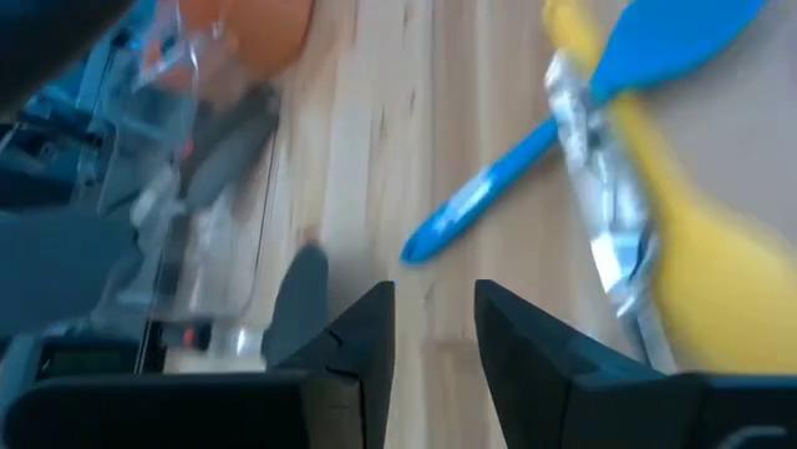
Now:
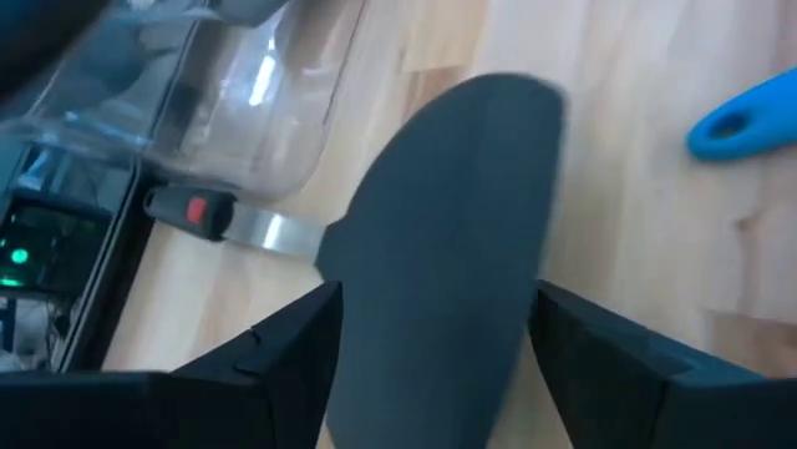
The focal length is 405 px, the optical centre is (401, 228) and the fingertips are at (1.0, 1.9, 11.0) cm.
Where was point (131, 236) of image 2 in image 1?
[151, 361]
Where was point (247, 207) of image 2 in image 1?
[217, 330]
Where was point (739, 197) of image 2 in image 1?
[427, 283]
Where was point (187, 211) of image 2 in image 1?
[183, 337]
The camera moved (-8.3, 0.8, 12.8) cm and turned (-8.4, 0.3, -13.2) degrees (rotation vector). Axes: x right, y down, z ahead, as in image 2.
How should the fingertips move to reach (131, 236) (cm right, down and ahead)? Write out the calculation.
Same point in image 1: (151, 361)
Lens distortion: small
Without the rotation = (151, 361) rotated by (8.4, -0.3, 13.2) degrees = (138, 240)
Shift in x = 138 - 131 = 7 px, too small to triangulate
Estimated depth ≈ 28.2 cm
Right of the camera ≈ -19.0 cm
Down from the camera ≈ 0.6 cm
From the fingertips = (right, down, depth) - fingertips = (-19.0, 0.6, 28.2) - (1.0, 1.9, 11.0) = (-20.0, -1.3, 17.2) cm
Is that point where the fingertips would close? no
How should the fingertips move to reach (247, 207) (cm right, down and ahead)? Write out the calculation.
Same point in image 1: (217, 330)
Lens distortion: small
Without the rotation = (217, 330) rotated by (8.4, -0.3, 13.2) degrees = (206, 226)
Shift in x = 206 - 247 = -41 px
Pixels from centre = 206 - 401 = -195 px
Depth = (focal length * move right - pixels from centre * move ahead) / shift = (405 * (-8.3) - (-195) * 12.8) / (-41) = (-3361.5 - (-2496)) / (-41) = -865.5 / (-41) = 21.1 cm
Right of the camera = (x - centre x) * depth / focal length = (247 - 401) * 21.1 / 405 = -8.0 cm
Down from the camera = (y - centre y) * depth / focal length = (207 - 228) * 21.1 / 405 = -1.1 cm
From the fingertips = (right, down, depth) - fingertips = (-8.0, -1.1, 21.1) - (1.0, 1.9, 11.0) = (-9.0, -3.0, 10.1) cm
Is that point where the fingertips would close? no
